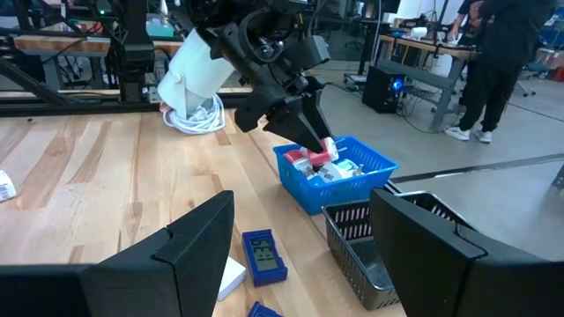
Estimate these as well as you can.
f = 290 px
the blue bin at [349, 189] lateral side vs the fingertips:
Right.
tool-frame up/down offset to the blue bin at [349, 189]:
Down: 5 in.
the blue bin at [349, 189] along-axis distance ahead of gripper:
10 in.
